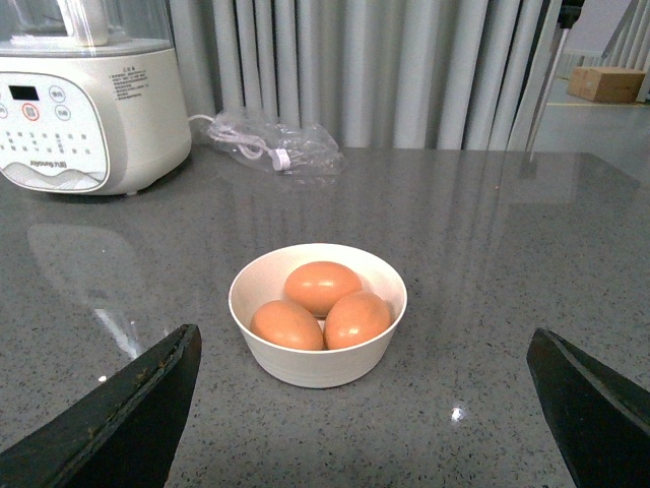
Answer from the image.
point (534, 239) rearward offset from point (82, 317)	11.4 centimeters.
point (508, 273) depth value	37.7 centimeters.
farther one between point (424, 352) and point (421, 418)	Point (424, 352).
